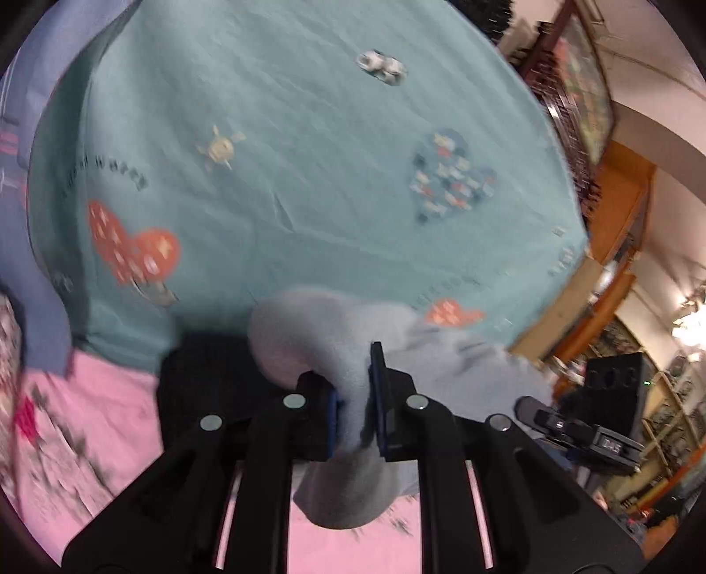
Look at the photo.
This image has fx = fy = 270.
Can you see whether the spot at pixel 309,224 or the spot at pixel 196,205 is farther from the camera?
The spot at pixel 309,224, by depth.
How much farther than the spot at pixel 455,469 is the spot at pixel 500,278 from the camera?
My estimate is 49 cm.
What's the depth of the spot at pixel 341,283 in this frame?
Roughly 39 cm from the viewpoint.
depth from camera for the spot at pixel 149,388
Looks like 29 cm.
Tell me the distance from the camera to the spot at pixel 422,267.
Depth: 43 cm.
